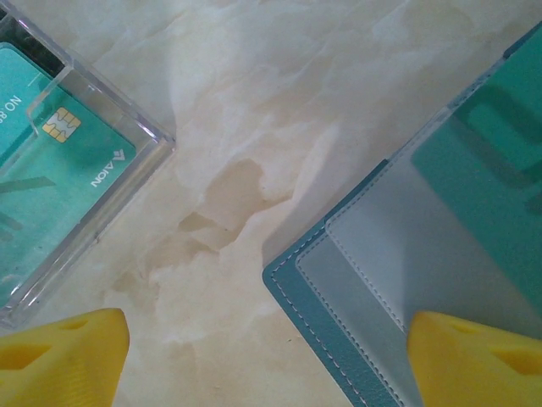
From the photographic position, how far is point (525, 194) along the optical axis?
93 millimetres

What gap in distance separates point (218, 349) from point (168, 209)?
5.8cm

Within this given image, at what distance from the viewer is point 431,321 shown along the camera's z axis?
0.08 meters

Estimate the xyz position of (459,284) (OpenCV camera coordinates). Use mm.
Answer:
(53, 21, 91)

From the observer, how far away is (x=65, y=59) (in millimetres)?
112

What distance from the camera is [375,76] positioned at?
128 mm

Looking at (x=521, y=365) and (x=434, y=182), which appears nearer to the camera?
(x=521, y=365)

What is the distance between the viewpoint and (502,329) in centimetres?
8.5

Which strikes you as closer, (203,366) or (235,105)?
(203,366)

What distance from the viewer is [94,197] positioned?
0.14m

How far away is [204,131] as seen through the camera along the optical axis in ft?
0.47

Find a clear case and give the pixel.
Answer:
(127,170)

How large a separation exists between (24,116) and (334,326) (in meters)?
0.13

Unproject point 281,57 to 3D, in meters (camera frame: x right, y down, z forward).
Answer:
(0.007, -0.064, 0.142)

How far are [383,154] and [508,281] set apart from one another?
5.4cm

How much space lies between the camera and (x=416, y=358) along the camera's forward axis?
90mm

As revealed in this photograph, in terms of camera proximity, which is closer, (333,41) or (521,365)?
(521,365)

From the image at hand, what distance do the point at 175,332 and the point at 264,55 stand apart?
0.390 feet
